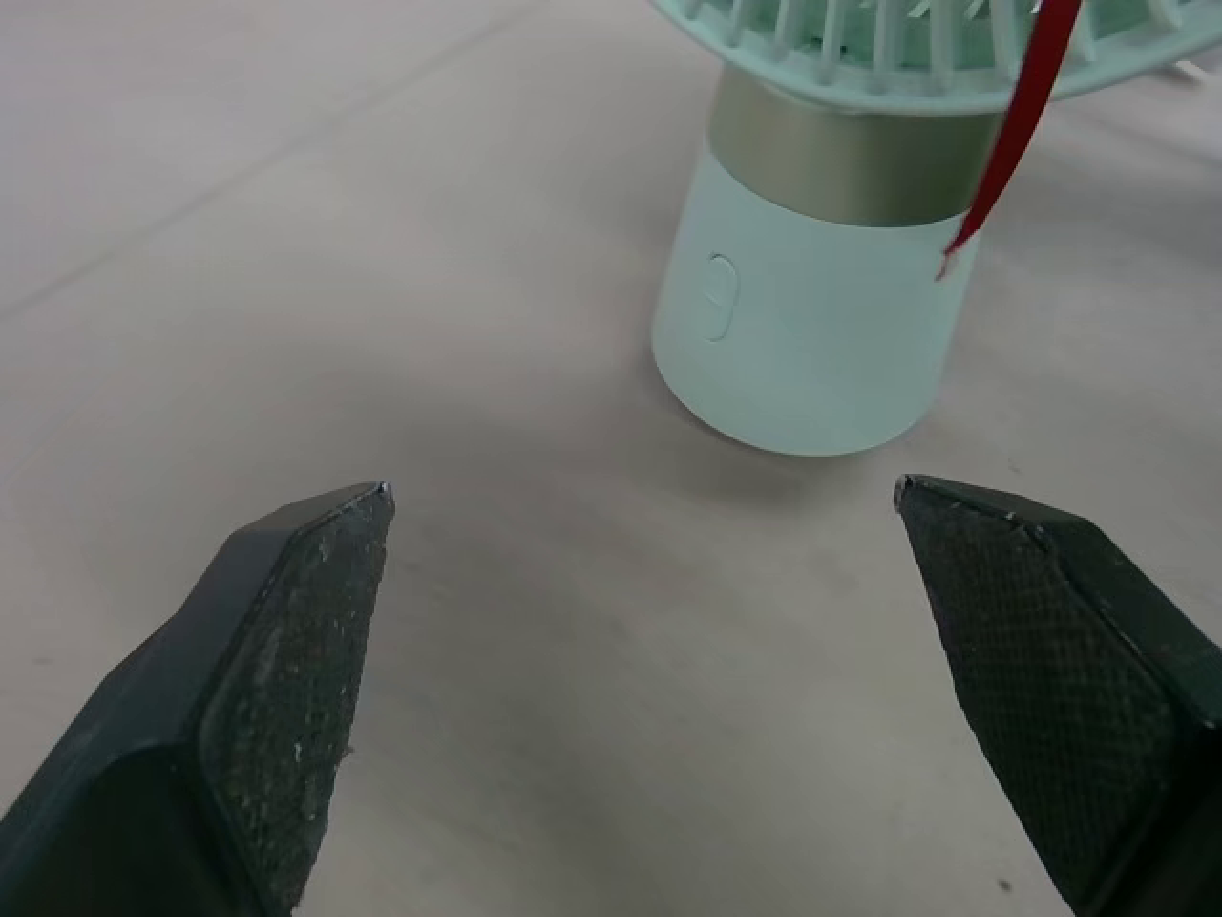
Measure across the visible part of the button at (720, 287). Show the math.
Physical size ~ 2.0 cm
Endpoints: (717, 339), (723, 257)
Size in the image = sqrt((723 - 717)**2 + (339 - 257)**2) = 82 px
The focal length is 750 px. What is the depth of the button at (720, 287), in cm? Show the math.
Distance = focal length * physical size / size in the image = 750 * 2.0 / 82 = 18.3 cm
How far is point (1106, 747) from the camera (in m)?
0.064
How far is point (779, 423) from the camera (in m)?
0.192
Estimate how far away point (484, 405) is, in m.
0.210
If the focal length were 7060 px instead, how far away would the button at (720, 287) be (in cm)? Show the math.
Distance = focal length * physical size / size in the image = 7060 * 2.0 / 82 = 172.2 cm
